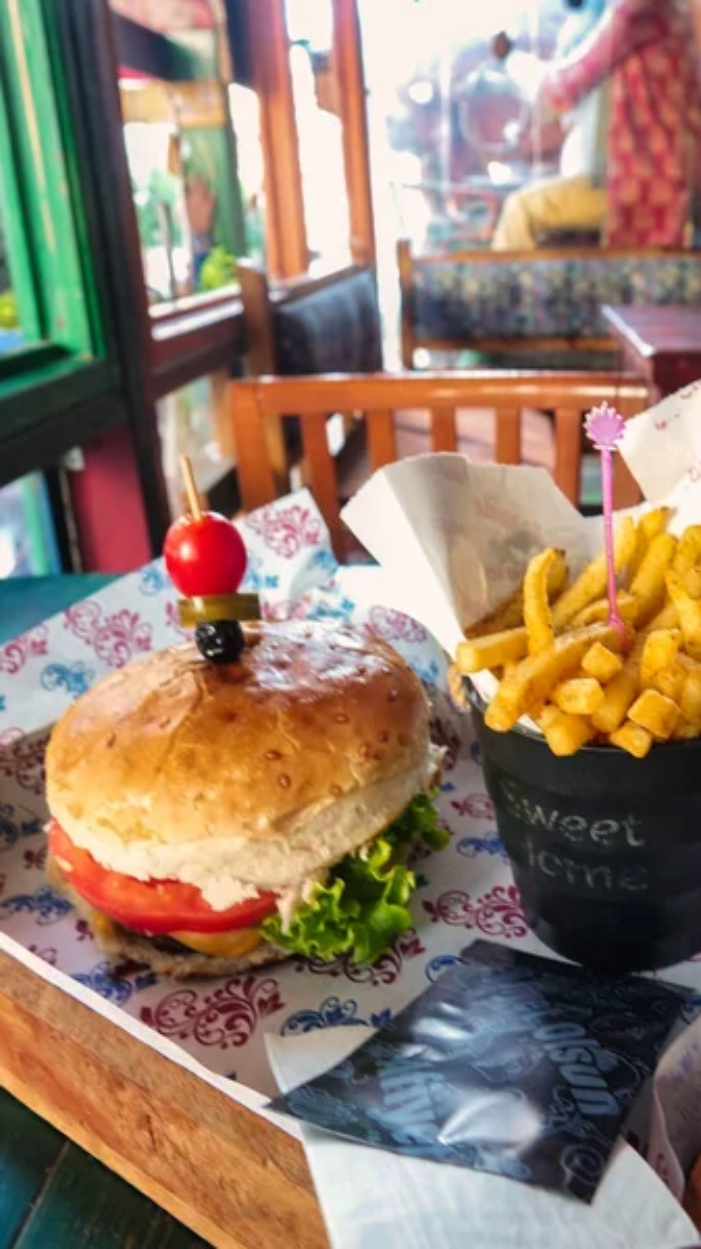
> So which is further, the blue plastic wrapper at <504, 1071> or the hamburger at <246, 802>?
hamburger
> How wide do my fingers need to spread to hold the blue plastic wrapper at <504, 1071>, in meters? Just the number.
0.058
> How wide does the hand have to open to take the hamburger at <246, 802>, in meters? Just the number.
0.112
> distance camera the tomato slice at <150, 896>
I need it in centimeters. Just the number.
42.9
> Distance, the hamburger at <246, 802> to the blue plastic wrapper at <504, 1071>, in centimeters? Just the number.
10.3
